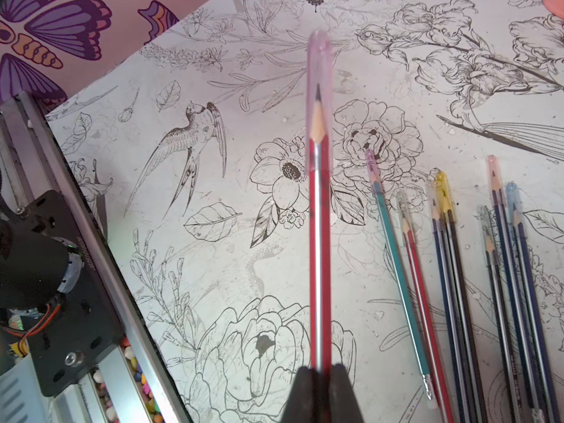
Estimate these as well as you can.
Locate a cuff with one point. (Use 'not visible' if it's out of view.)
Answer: not visible
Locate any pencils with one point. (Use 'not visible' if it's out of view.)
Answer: (464, 301)
